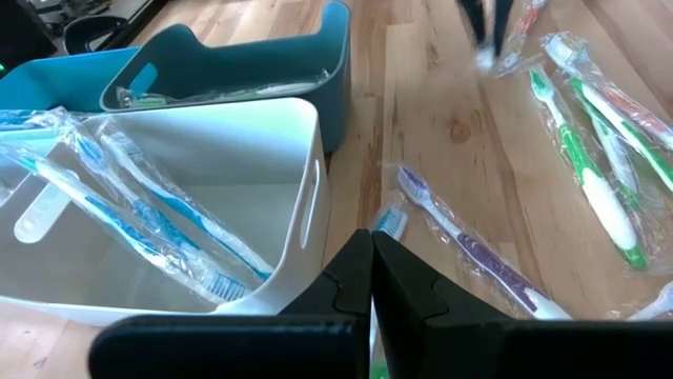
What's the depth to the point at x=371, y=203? Around 26 cm.
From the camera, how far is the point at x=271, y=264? It's roughly 24 cm from the lens.
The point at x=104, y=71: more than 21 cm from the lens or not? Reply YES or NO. YES
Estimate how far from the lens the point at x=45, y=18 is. The point at x=45, y=18 sits about 330 cm away.
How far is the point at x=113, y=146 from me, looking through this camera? The camera is 24 cm from the point at x=113, y=146.
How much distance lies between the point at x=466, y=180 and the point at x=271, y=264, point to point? I'd say 16 cm.
